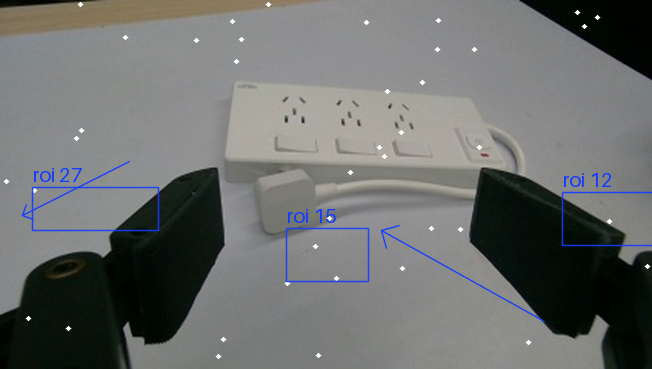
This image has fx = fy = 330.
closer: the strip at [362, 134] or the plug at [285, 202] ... The plug
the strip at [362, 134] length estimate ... 20.4 centimetres
